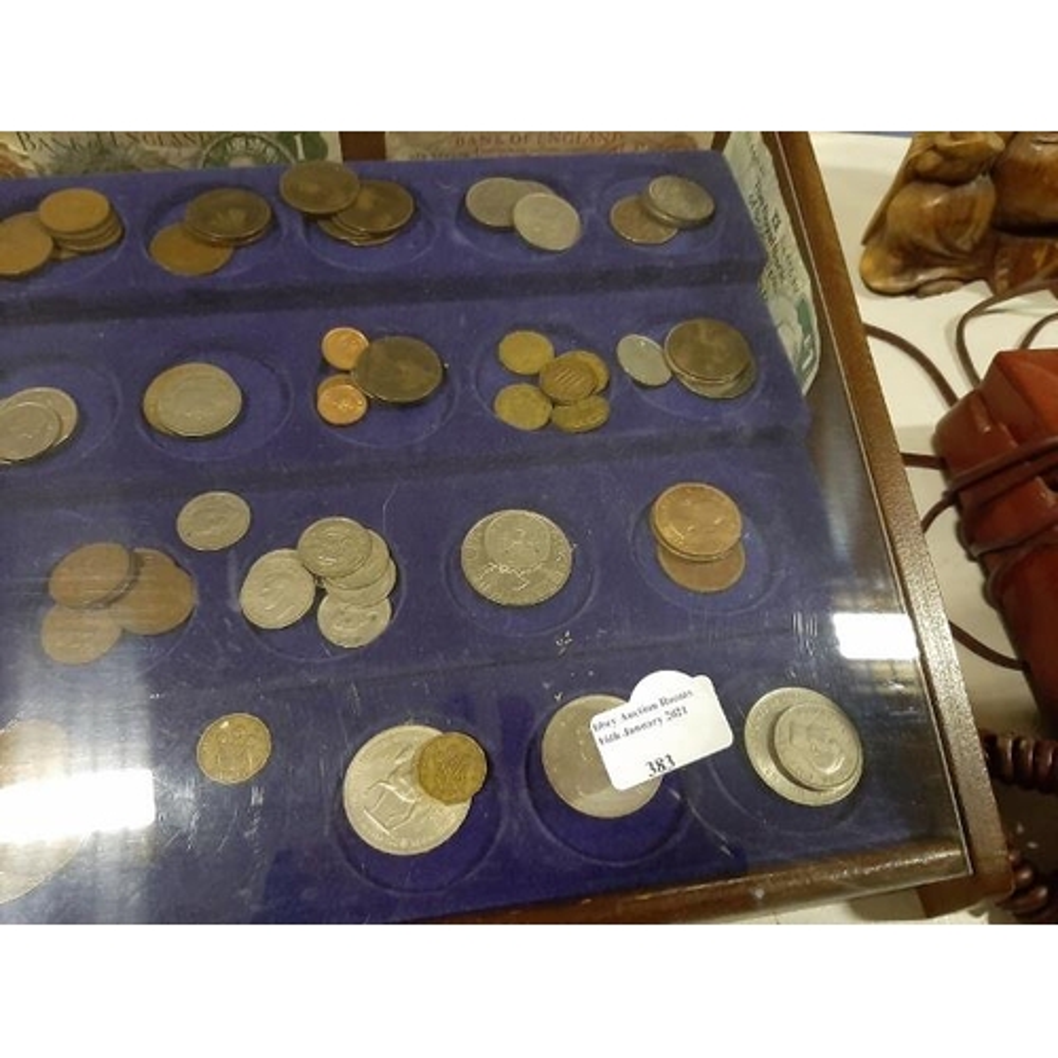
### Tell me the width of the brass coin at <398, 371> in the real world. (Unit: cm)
Maybe 3.0 cm.

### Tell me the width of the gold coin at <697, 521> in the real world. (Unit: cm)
Maybe 3.0 cm.

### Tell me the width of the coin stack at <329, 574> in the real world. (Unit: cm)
Maybe 4.8 cm.

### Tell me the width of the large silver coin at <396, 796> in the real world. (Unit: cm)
Maybe 3.5 cm.

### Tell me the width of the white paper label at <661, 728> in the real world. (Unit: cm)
Maybe 3.7 cm.

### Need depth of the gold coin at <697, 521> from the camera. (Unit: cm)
It's about 46.5 cm away.

